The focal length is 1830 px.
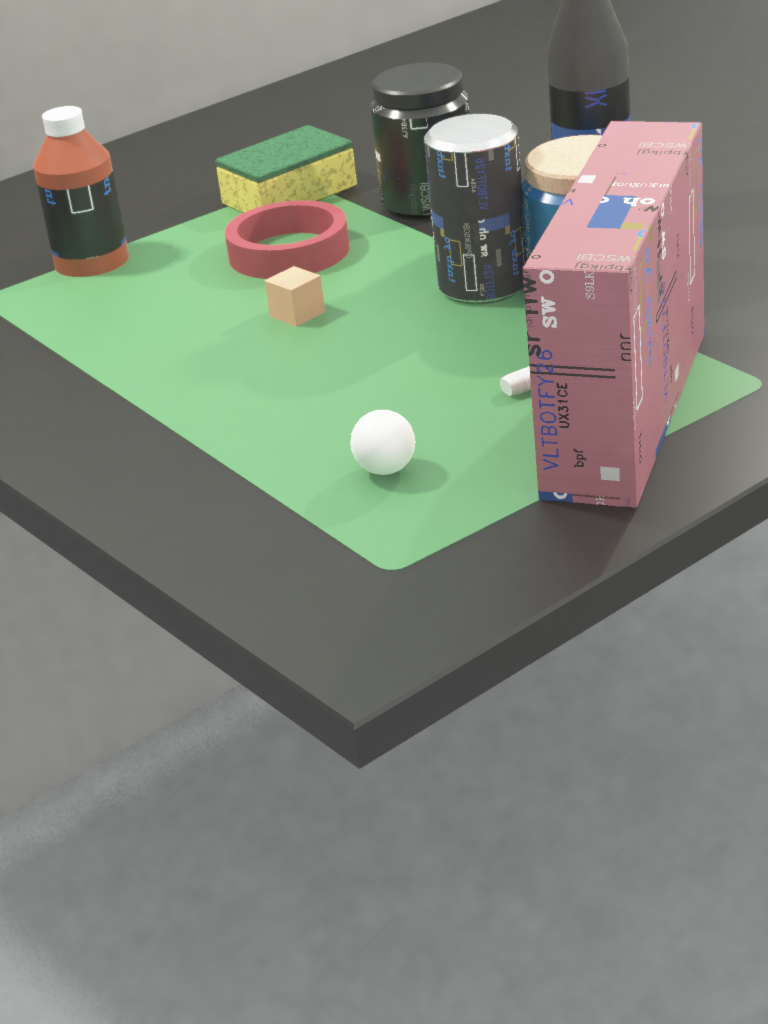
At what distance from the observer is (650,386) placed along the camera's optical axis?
3.538ft

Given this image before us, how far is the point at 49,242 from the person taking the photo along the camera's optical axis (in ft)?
4.740

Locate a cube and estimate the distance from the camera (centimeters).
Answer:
(295, 296), 131.4 centimeters

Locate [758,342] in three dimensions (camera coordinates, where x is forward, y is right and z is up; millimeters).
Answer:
(1231, 252, 114)

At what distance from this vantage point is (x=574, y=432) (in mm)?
1056

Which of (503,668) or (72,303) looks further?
(72,303)

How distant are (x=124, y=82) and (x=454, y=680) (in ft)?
3.115

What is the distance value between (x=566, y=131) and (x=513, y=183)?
110mm

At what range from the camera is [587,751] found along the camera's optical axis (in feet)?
6.361

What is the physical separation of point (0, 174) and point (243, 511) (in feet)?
2.273

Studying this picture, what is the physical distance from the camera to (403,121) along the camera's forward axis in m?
1.422

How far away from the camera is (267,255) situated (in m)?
1.389

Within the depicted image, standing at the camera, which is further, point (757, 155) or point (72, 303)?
point (757, 155)

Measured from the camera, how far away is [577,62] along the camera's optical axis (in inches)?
52.57

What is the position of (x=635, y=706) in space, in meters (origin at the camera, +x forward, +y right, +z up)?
(1.995, 0.274, -0.212)

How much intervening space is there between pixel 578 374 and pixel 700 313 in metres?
0.222

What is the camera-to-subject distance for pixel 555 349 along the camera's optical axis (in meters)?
1.031

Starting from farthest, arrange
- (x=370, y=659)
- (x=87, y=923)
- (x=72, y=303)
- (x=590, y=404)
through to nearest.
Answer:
(x=87, y=923) > (x=72, y=303) > (x=590, y=404) > (x=370, y=659)

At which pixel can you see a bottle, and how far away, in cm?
(78, 198), 140.5 cm
